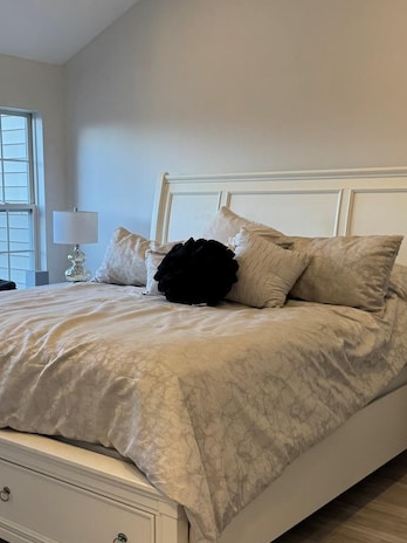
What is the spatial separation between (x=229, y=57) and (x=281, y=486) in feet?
9.45

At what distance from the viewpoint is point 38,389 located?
7.82 feet

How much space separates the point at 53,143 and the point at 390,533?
3754 mm

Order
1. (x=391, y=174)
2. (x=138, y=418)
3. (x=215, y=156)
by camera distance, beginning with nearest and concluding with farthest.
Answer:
(x=138, y=418), (x=391, y=174), (x=215, y=156)

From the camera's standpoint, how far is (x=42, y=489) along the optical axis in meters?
2.36

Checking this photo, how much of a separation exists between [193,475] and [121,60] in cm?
371

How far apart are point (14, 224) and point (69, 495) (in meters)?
3.25

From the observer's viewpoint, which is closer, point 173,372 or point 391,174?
point 173,372

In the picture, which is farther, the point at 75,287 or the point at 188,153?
the point at 188,153

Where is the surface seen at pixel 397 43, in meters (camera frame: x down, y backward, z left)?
(-1.20, -3.74, -1.02)

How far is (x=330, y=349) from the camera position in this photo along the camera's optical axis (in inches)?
105

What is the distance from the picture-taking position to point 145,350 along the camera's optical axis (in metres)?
2.22

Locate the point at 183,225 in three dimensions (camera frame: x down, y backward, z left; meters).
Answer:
(-0.30, -4.55, 0.13)

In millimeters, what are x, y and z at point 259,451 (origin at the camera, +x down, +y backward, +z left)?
(572, -2228, -177)

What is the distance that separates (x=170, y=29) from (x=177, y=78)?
1.09 ft

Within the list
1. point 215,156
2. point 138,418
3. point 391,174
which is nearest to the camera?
point 138,418

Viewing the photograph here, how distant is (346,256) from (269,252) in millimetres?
351

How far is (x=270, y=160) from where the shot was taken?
4.28m

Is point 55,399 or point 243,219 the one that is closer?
point 55,399

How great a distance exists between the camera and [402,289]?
10.8ft

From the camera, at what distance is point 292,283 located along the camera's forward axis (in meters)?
3.20

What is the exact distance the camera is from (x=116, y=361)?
87.0 inches

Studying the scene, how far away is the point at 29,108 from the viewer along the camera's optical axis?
5.12m
